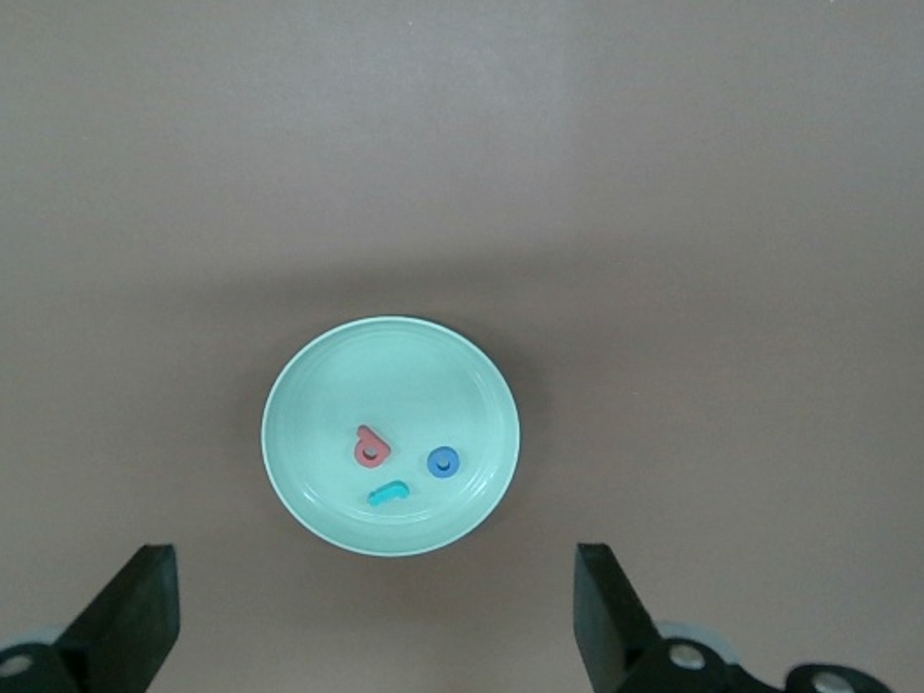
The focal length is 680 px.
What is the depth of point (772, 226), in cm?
51.4
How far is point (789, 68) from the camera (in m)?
0.489
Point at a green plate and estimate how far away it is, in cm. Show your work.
Location: (389, 428)
Endpoints: (263, 435), (518, 435)
Size in the image = 518 − 263 = 255 px
Physical size ≈ 19.7 cm
Distance = focal length × physical size / size in the image = 680 × 19.7 / 255 = 52.5 cm
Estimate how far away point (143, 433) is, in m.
0.540
